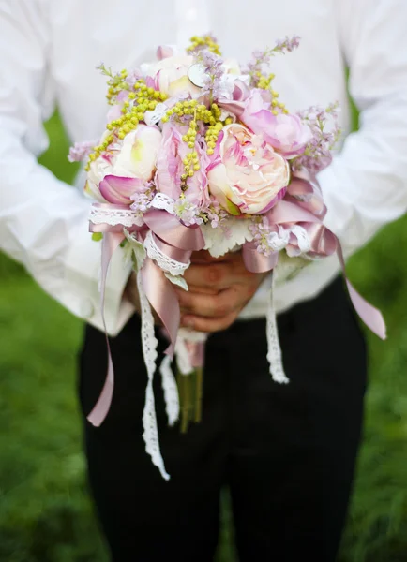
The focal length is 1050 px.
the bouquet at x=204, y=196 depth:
110.4 centimeters
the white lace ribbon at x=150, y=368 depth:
124.1 centimeters
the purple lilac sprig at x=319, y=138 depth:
116.4 centimeters
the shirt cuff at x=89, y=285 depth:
133.5 centimeters
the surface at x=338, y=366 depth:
141.4 centimeters
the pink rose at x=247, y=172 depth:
110.5 centimeters
